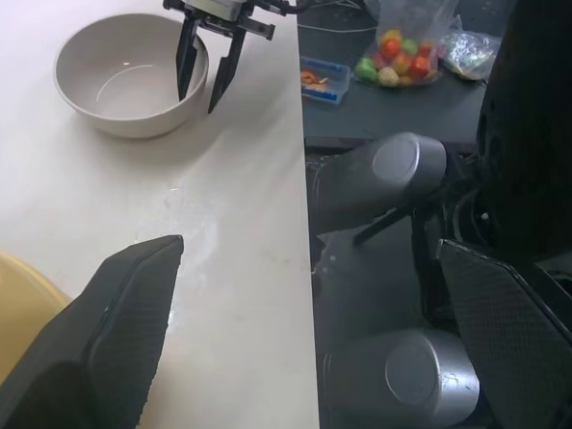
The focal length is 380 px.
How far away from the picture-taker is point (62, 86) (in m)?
0.344

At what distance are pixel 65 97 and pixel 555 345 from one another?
384mm

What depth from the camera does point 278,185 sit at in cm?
37.9

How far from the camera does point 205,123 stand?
401 millimetres

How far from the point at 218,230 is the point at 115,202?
0.103 metres

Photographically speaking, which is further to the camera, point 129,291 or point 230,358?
point 230,358

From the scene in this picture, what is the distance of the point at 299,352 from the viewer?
31.0 centimetres

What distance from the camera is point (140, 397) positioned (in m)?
0.072

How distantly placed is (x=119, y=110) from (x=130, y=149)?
42 millimetres

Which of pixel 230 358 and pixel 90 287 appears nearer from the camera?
pixel 90 287

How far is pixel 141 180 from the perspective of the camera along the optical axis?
1.215 ft

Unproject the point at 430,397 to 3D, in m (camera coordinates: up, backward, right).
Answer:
(-0.163, -0.332, 0.129)

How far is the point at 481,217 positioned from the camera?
0.385 m

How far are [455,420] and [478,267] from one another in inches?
12.63

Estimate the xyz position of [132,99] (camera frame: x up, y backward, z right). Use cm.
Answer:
(11.8, -38.9, -15.8)

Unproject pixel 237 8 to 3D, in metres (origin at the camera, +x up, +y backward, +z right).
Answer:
(0.177, -0.326, -0.042)

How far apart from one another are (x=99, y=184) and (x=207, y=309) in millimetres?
166

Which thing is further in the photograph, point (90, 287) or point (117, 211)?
point (117, 211)

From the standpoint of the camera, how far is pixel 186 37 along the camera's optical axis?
34.4 cm

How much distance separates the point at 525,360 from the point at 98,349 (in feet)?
0.239

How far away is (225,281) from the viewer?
13.09 inches
